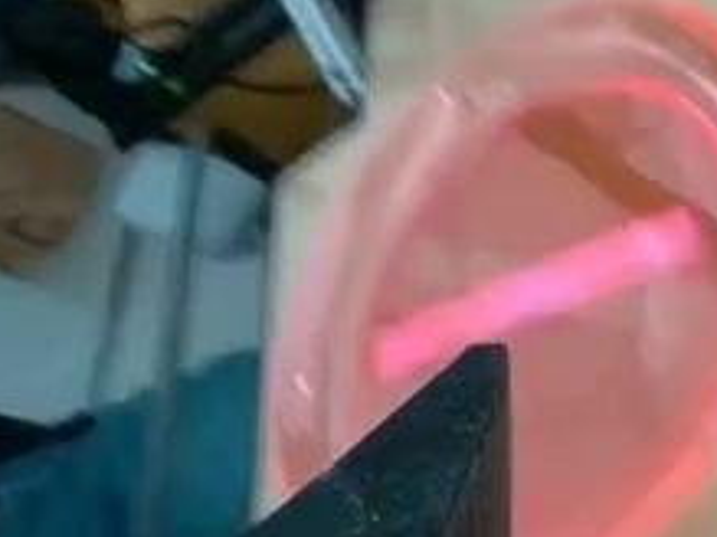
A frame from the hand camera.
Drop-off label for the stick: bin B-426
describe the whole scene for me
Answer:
A glowing pink stick lies across a round, clear-rimmed dish that is lit up pink, with a dark gripper finger poking in from the bottom. On the left, there's a blurry background with a patch of teal, something white, and some dark items with cables on a brown surface.
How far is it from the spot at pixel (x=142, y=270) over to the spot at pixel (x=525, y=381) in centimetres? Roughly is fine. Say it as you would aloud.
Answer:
Two hundred forty-nine centimetres.
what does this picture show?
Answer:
A close, blurry view of a bright pink glowing stick in a round dish, with a black gripper tip in front of it.
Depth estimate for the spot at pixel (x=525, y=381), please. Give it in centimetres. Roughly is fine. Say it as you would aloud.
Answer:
Twenty-five centimetres.
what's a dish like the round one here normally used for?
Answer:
It's normally used for holding or serving food.
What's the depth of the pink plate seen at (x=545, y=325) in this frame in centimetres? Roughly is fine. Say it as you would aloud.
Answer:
Twenty-six centimetres.
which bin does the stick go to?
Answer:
It goes to bin B-426.
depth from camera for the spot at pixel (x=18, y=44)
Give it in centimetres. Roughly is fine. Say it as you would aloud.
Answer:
Seventy-nine centimetres.
